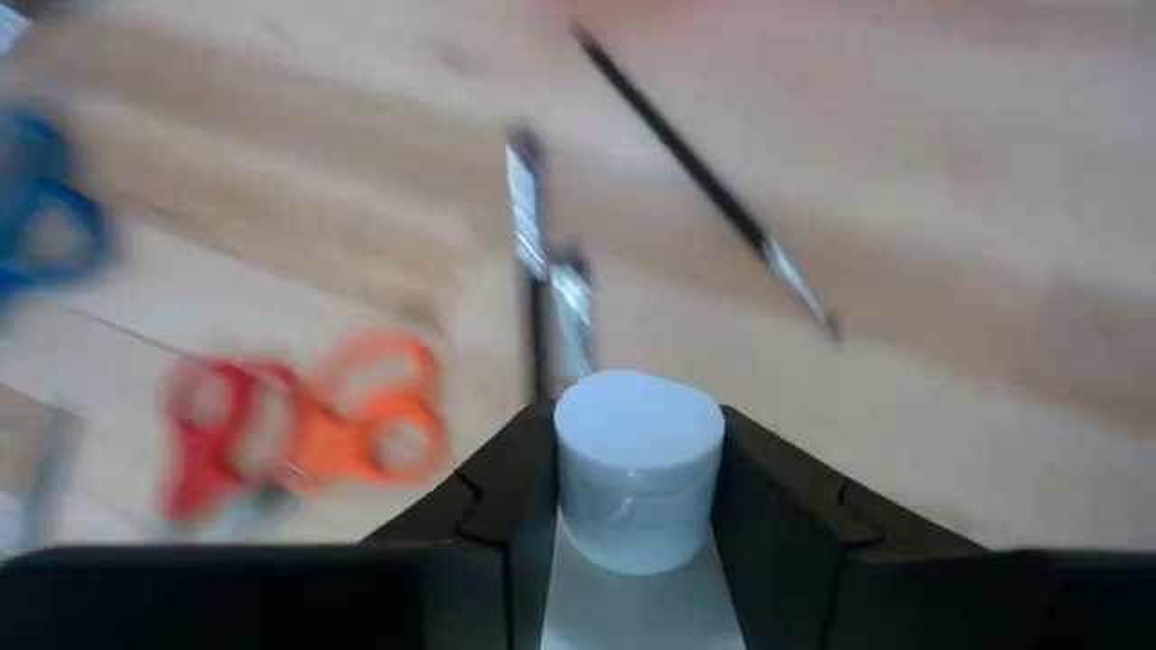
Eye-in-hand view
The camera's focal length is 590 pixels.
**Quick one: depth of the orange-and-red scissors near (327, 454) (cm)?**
24.1 cm or so.

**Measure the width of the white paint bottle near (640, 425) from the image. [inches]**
0.9 in

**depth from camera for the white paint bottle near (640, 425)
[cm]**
About 9.1 cm.

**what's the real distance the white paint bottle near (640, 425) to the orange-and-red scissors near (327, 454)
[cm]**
They're about 19.2 cm apart.

